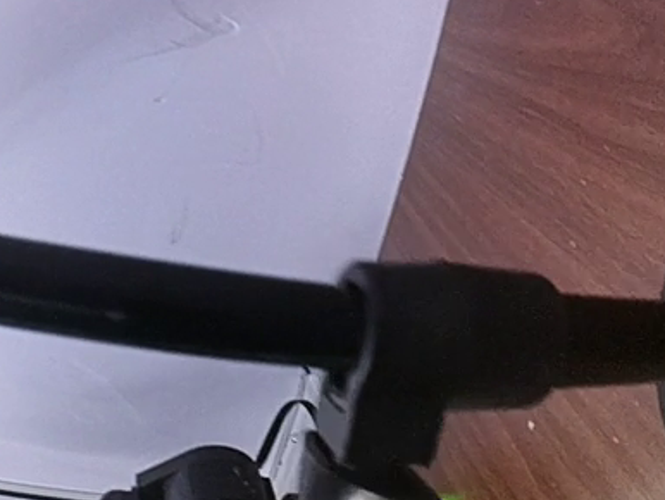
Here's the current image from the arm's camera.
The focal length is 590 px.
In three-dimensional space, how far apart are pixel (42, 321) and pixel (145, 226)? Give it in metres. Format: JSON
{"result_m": 0.402}
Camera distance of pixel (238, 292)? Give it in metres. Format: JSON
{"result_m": 0.071}
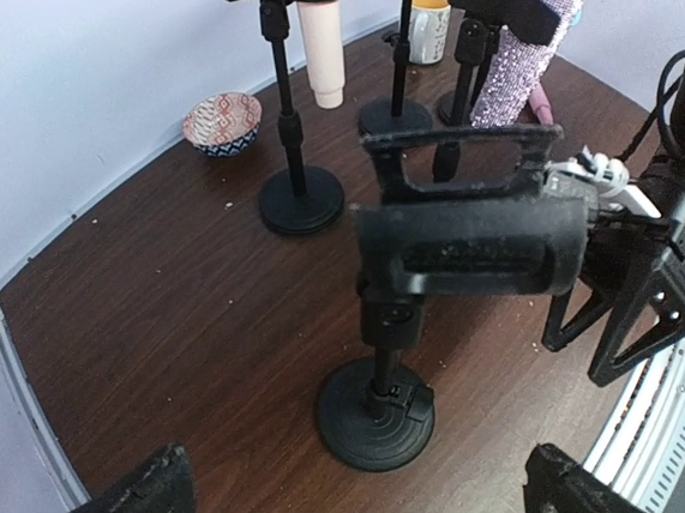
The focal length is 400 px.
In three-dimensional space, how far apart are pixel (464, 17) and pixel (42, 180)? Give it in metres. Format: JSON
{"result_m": 0.574}
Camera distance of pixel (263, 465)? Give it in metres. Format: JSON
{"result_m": 0.353}
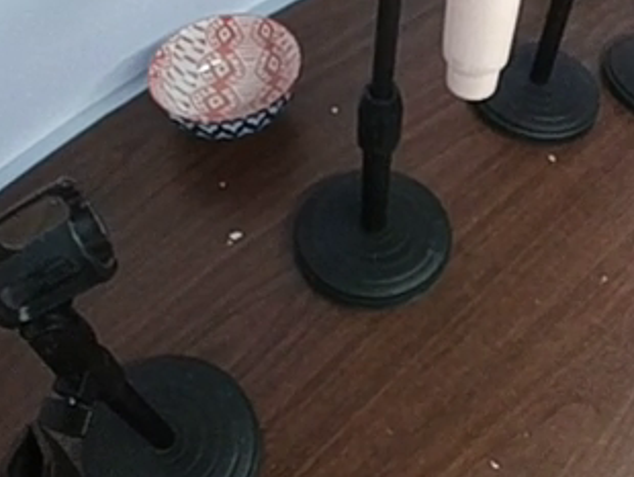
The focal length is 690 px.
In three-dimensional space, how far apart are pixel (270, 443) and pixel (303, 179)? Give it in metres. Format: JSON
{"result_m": 0.201}
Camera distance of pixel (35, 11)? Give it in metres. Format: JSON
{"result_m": 0.492}
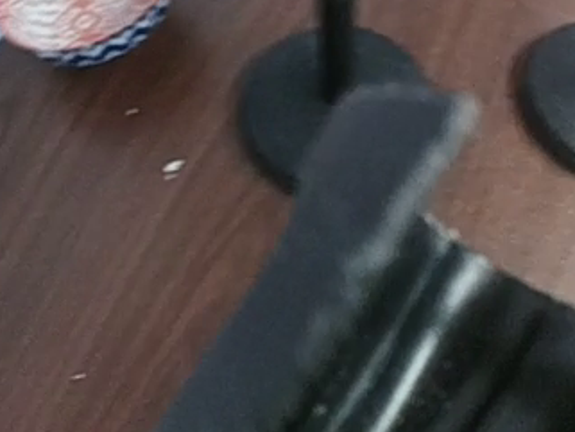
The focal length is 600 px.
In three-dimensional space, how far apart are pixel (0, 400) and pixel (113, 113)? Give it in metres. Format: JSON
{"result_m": 0.181}
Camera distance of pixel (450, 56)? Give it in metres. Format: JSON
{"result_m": 0.348}
